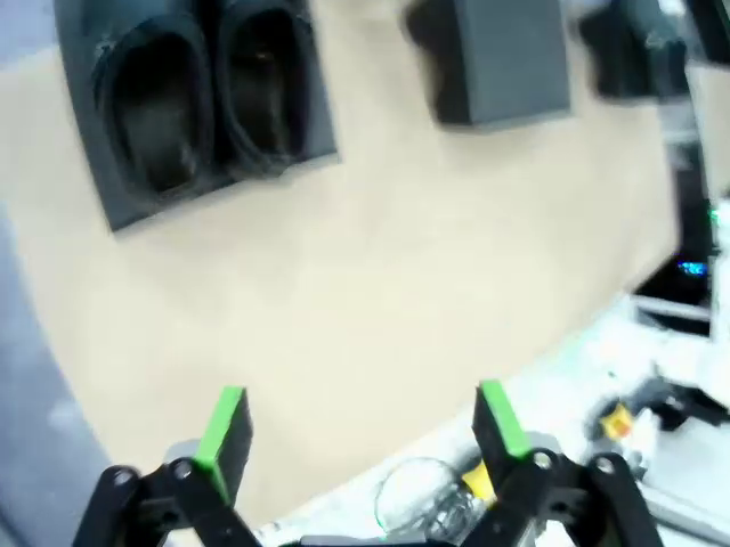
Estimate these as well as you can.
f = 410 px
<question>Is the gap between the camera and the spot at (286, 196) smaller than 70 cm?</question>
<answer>yes</answer>
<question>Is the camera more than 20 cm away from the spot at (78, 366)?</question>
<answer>yes</answer>
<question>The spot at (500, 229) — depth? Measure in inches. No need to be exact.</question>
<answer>21 in</answer>
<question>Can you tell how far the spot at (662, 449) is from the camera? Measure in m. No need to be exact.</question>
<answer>2.42 m</answer>
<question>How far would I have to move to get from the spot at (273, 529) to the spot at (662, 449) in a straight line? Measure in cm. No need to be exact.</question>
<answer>321 cm</answer>
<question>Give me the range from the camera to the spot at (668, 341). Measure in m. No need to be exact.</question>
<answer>0.75 m</answer>
